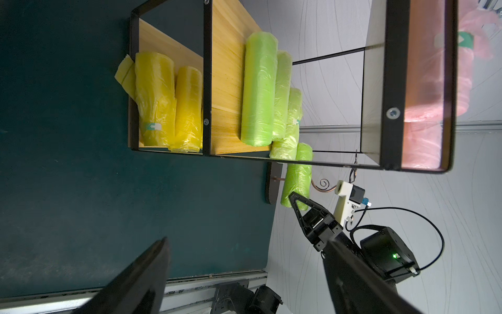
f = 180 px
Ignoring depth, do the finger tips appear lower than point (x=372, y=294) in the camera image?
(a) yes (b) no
b
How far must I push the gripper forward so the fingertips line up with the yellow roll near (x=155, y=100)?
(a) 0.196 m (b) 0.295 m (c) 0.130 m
a
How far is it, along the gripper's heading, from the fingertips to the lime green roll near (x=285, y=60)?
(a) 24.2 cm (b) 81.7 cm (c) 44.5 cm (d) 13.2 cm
a
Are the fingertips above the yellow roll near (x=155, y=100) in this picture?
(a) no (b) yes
a
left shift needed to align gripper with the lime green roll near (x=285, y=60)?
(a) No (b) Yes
a
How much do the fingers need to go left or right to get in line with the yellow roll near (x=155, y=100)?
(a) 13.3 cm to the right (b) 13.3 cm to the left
b
